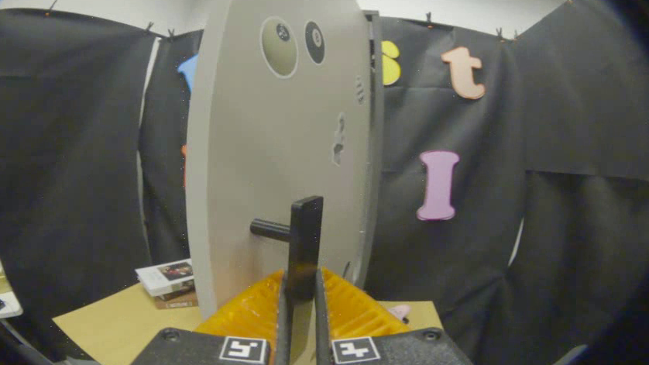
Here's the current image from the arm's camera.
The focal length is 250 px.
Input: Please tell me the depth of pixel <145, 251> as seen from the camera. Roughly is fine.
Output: 1.08 metres
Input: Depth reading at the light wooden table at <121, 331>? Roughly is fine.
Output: 0.45 metres
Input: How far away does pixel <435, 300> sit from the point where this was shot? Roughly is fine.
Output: 1.00 metres
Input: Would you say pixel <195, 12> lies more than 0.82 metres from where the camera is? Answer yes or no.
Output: yes
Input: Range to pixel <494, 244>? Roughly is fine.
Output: 0.90 metres
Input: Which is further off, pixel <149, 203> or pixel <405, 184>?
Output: pixel <149, 203>
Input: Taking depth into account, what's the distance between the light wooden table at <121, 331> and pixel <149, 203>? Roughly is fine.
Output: 0.84 metres
